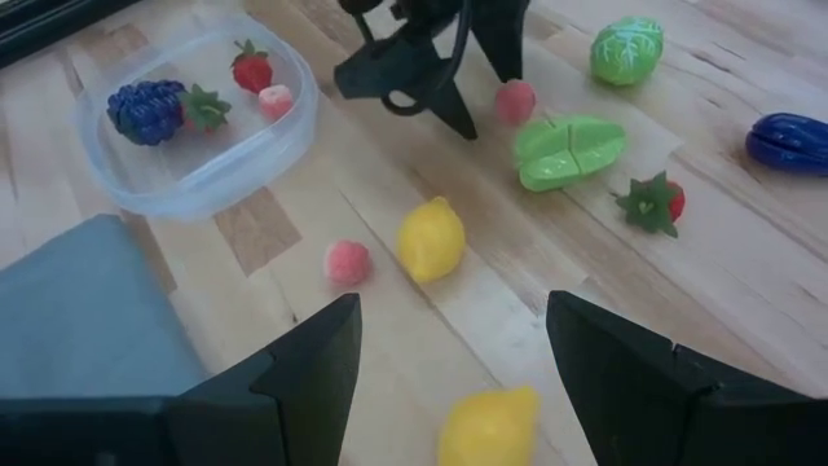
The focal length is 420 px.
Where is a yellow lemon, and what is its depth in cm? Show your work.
Pixel: (432, 234)
Edge pixels: (411, 213), (450, 271)
Span in the image = √((450 − 411)² + (271 − 213)²) = 70 px
Physical span ≈ 4.2 cm
Distance = focal length × physical span / span in the image = 420 × 4.2 / 70 = 25.2 cm
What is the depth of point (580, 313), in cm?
8.9
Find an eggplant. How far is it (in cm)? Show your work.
Pixel: (785, 143)
Edge pixels: (784, 170), (792, 114)
Span in the image = √((792 − 784)² + (170 − 114)²) = 57 px
Physical span ≈ 3.6 cm
Distance = focal length × physical span / span in the image = 420 × 3.6 / 57 = 26.5 cm
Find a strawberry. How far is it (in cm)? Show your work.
Pixel: (251, 66)
Edge pixels: (246, 41), (256, 93)
Span in the image = √((256 − 246)² + (93 − 41)²) = 53 px
Physical span ≈ 4.5 cm
Distance = focal length × physical span / span in the image = 420 × 4.5 / 53 = 35.7 cm
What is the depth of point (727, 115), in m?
0.31
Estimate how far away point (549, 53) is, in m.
0.36
